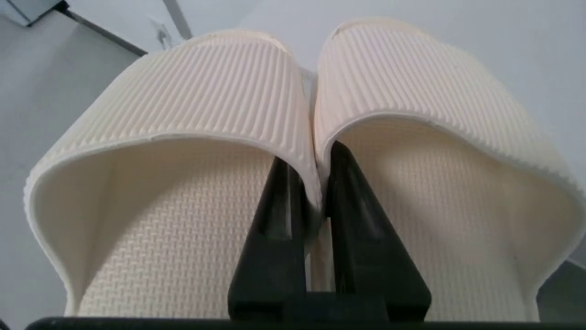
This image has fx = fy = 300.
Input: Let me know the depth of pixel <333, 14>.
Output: 37.0 cm.
